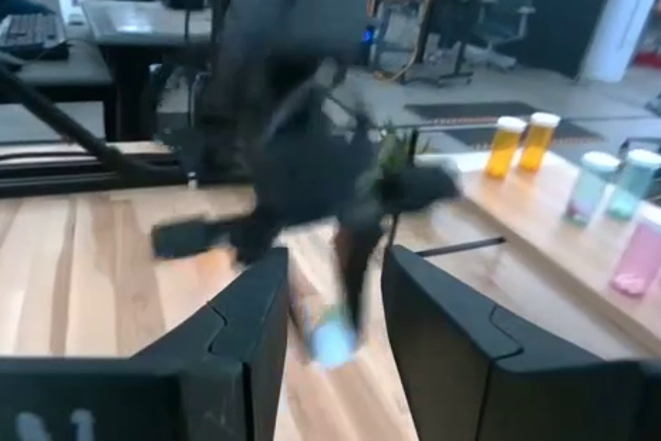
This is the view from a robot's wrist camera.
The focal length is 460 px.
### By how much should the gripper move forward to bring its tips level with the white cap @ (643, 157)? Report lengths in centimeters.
Still 30.4 cm.

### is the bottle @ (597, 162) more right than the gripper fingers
yep

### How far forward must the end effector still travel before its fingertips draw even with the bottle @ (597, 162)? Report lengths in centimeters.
Roughly 29.1 cm ahead of the tips.

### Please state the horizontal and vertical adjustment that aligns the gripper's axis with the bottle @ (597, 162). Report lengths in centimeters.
Move the gripper 26.0 cm right and 6.6 cm down.

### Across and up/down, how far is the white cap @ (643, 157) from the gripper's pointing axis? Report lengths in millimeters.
Go 310 mm right and 65 mm down.

